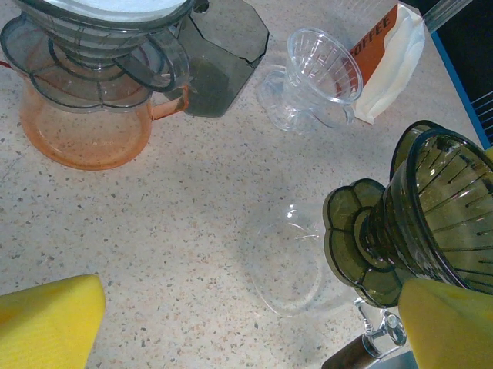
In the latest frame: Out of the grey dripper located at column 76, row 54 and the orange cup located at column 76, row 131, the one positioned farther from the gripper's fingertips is the orange cup.
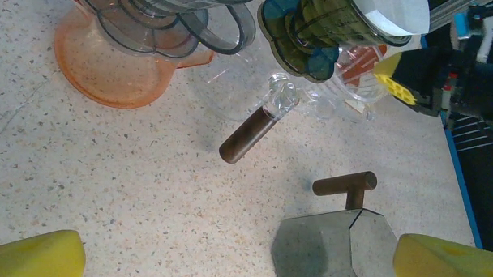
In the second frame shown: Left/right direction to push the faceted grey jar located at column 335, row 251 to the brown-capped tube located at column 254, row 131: left.
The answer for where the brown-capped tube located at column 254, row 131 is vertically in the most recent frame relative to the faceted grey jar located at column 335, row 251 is up.
